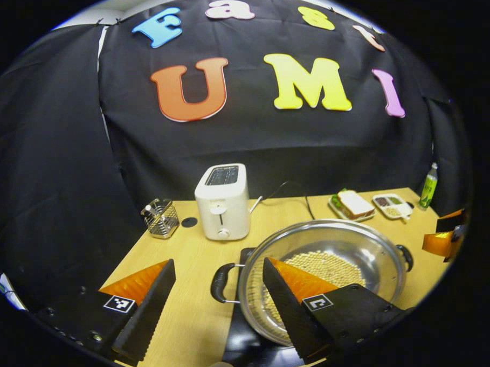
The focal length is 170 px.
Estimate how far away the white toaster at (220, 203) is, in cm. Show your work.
Physical size ≈ 11.7 cm
Edge pixels: (198, 206), (248, 200)
Size in the image = √((248 − 198)² + (206 − 200)²) = 50 px
Distance = focal length × physical size / size in the image = 170 × 11.7 / 50 = 39.8 cm
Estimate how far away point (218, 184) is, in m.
0.422
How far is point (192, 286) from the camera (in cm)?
30.4
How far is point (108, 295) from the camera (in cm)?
6.5
